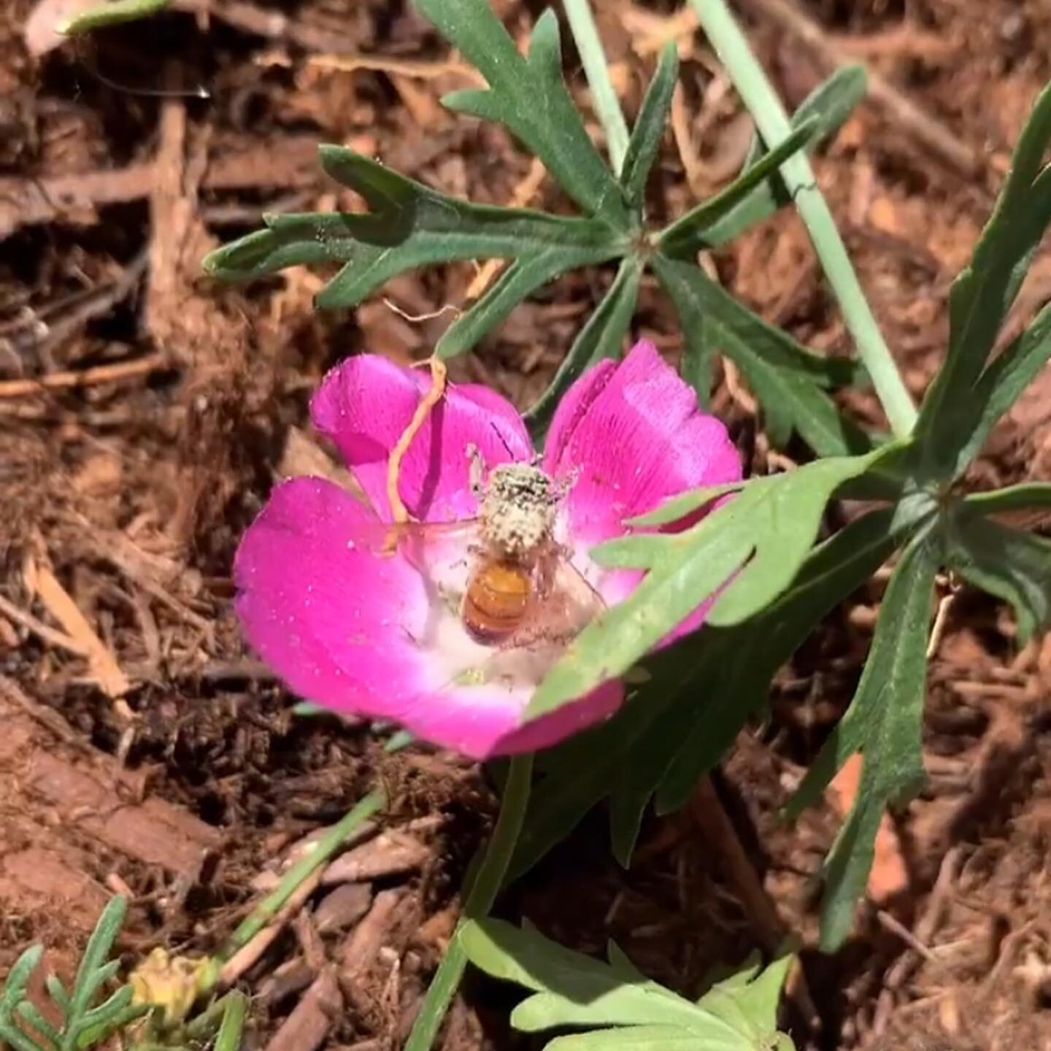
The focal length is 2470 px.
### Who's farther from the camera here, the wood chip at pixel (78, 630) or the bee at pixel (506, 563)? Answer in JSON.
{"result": "wood chip"}

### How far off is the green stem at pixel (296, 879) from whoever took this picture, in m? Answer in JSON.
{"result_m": 0.222}

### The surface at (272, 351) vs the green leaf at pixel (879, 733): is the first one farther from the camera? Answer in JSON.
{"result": true}

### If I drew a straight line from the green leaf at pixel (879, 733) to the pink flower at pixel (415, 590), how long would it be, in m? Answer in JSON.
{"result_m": 0.041}

